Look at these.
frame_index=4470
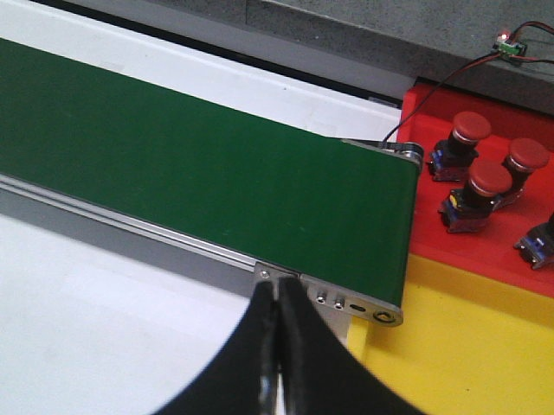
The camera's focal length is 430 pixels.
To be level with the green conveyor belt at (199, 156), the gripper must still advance 26.2 cm.
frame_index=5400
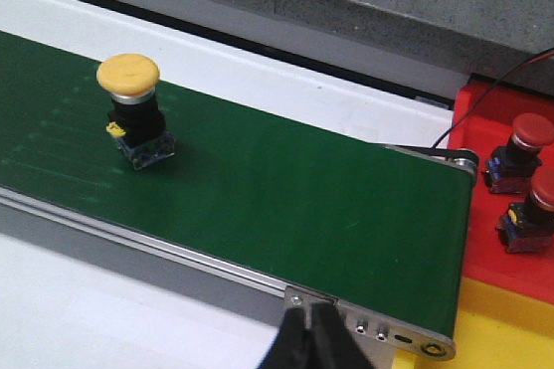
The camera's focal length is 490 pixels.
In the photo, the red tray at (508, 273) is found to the right of the gripper.
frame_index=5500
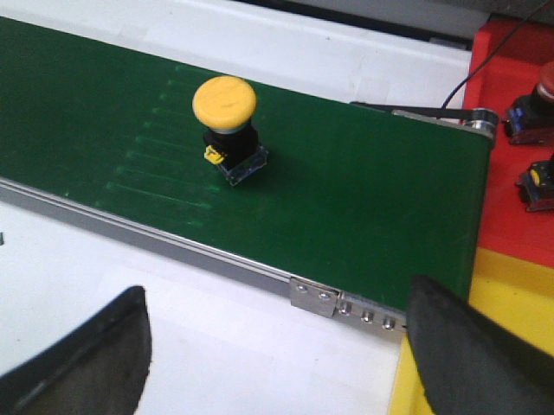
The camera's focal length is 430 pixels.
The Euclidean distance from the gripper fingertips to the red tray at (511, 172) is 34.3 cm.
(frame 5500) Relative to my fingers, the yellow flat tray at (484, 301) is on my right.
